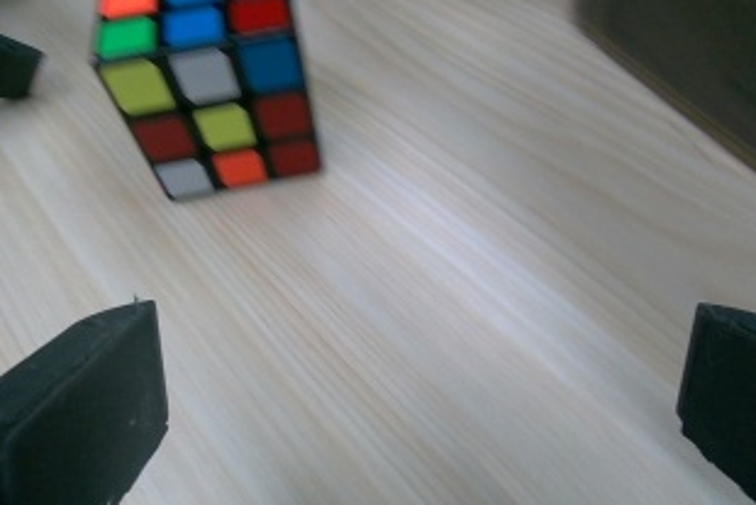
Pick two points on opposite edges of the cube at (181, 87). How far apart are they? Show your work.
Actual size ~ 5.3 cm
Edge pixels: (115, 100), (300, 66)
Size in the image = sqrt((300 - 115)**2 + (100 - 66)**2) = 188 px
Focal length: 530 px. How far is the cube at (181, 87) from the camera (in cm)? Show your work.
Distance = focal length * actual size / size in the image = 530 * 5.3 / 188 = 14.9 cm
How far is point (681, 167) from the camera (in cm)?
18.3
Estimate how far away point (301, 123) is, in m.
0.171
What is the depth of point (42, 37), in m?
0.244
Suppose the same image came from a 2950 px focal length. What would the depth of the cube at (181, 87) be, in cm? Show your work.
Distance = focal length * actual size / size in the image = 2950 * 5.3 / 188 = 83.2 cm
